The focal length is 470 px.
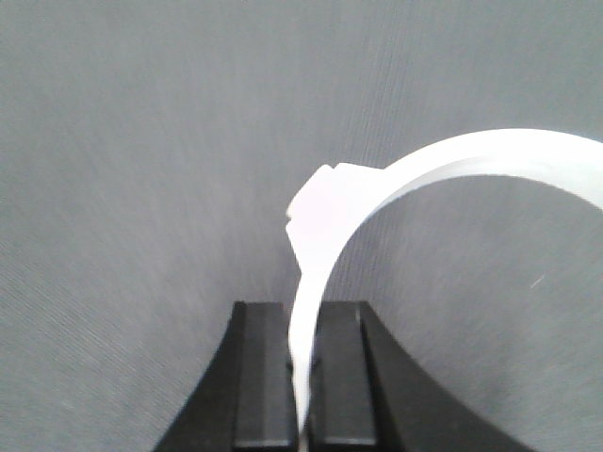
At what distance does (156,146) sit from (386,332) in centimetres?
19.7

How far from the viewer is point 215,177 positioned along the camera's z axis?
252mm

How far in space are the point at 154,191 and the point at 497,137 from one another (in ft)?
0.597

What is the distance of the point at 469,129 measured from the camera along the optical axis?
0.261m

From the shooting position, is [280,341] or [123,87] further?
[123,87]

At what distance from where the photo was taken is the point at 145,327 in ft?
0.738

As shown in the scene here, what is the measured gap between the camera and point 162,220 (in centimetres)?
24.4

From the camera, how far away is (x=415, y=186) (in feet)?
0.409

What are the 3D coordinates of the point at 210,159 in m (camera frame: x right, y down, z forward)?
(-0.048, -0.029, 0.256)

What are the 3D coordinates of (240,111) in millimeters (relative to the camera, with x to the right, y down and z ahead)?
(-33, -58, 267)

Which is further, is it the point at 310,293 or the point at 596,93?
the point at 596,93

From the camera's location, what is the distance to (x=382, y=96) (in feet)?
0.884

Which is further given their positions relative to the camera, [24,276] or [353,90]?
[353,90]

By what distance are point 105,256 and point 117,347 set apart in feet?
0.151

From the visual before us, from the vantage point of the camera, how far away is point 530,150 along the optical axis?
123 mm

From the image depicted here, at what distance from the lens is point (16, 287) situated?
0.760ft

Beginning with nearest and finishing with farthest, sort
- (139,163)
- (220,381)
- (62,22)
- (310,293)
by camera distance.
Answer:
(220,381), (310,293), (139,163), (62,22)

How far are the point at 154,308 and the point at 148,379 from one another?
0.033 metres

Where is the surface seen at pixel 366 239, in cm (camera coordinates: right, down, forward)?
(3.5, 1.4, 23.9)

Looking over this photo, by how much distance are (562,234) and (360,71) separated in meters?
0.141

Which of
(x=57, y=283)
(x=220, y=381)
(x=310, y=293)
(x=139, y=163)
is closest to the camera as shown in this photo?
(x=220, y=381)

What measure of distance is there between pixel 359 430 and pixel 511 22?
0.286 meters

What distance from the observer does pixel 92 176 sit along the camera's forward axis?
9.94 inches
